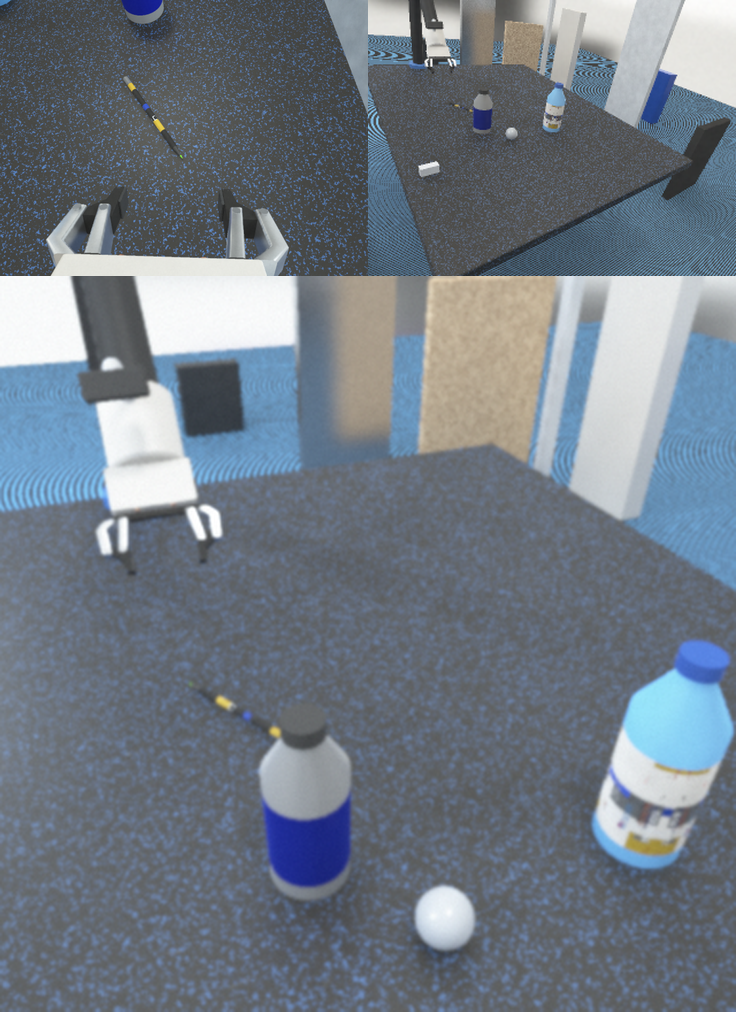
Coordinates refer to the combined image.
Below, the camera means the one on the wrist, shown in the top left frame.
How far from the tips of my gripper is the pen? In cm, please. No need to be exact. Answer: 15 centimeters
